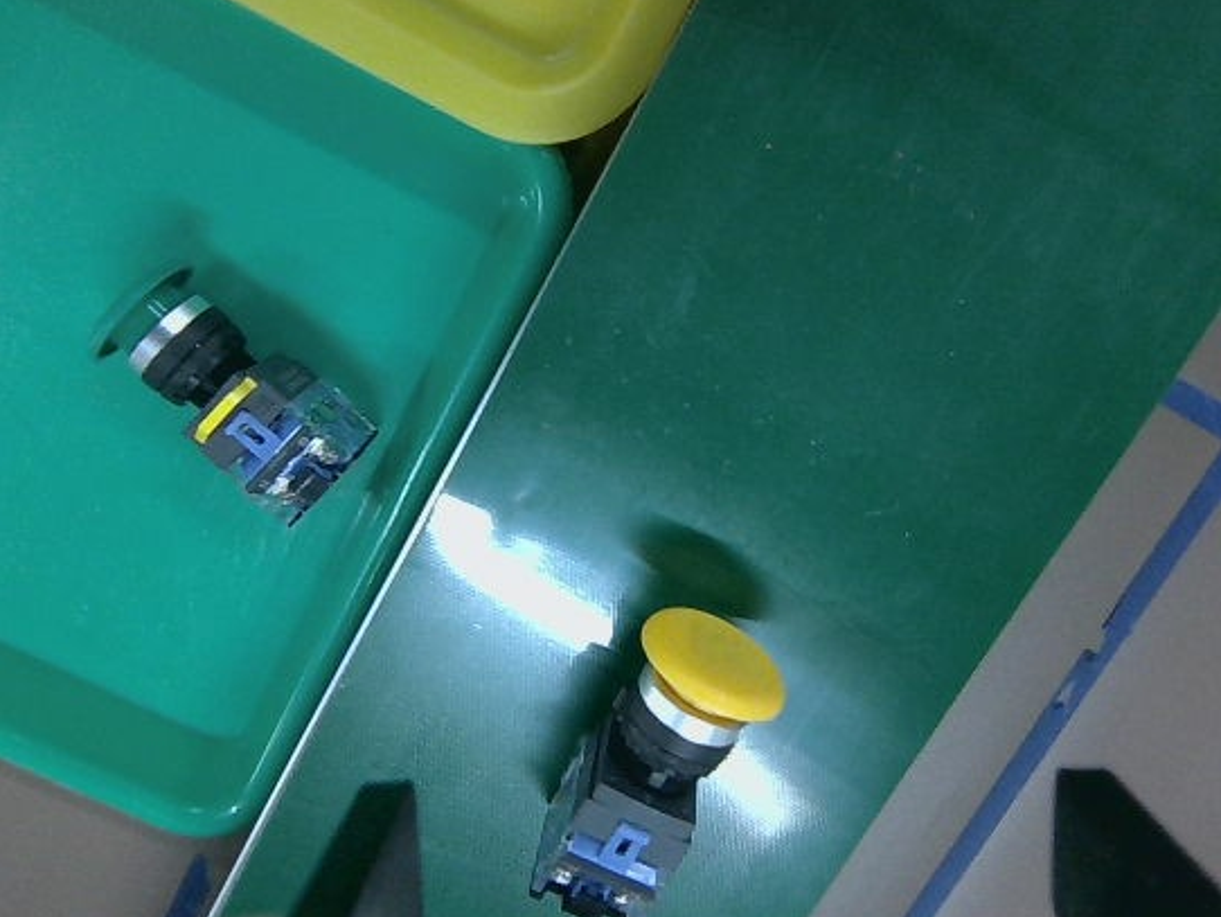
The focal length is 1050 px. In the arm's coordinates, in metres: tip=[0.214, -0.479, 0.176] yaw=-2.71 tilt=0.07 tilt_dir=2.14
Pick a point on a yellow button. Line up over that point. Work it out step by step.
Yellow button: at (708, 659)
Where the gripper would land: (693, 563)
Error right in the picture ≈ 0.002 m
Error up in the picture ≈ -0.017 m
Picture right, in the arm's axes = (cos(yaw), sin(yaw)) = (cos(-2.71), sin(-2.71)) = (-0.908, -0.418)
Picture up, in the arm's axes = (-sin(yaw), cos(yaw)) = (0.418, -0.908)
Move = error right · picture right + error up · picture up = 0.002 · (-0.908, -0.418) + (-0.017) · (0.418, -0.908) = (-0.009, 0.015) m
New position = tip + move = (0.214, -0.479) + (-0.009, 0.015) = (0.205, -0.464) m
Distance to move = √((-0.009)² + 0.015²) = 0.017 m
Lined up before the move (within 0.02 m)? 0.017 < 0.02, so yes
